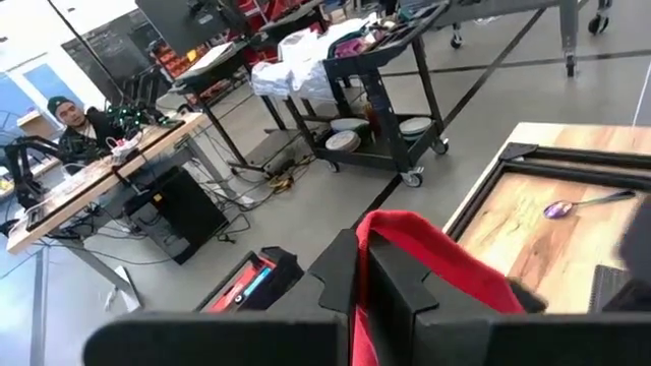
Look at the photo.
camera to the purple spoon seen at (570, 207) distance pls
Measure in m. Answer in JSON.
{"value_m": 0.57}
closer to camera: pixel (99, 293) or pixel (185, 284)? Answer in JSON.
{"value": "pixel (185, 284)"}
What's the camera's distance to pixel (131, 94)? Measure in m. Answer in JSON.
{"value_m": 2.67}
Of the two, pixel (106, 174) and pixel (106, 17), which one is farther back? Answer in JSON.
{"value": "pixel (106, 17)"}
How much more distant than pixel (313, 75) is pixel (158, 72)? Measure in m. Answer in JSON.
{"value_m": 0.92}
